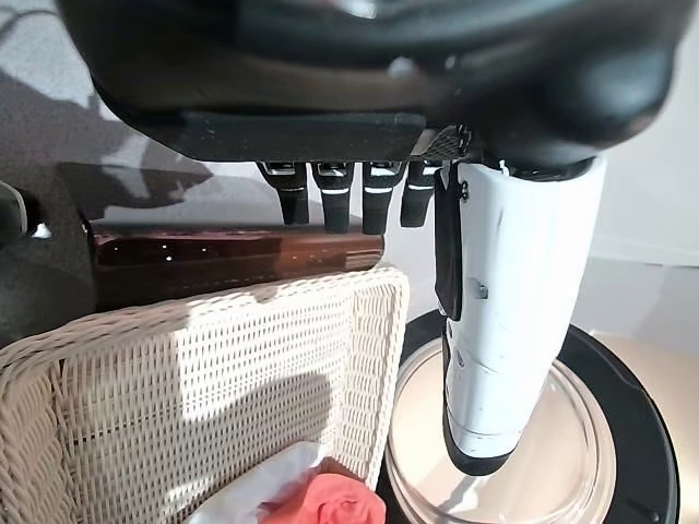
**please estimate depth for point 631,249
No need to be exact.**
47 in

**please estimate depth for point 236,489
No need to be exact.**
14 in

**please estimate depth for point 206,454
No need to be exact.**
13 in

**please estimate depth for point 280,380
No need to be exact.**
14 in

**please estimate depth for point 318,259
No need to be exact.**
14 in

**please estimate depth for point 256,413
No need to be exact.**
14 in

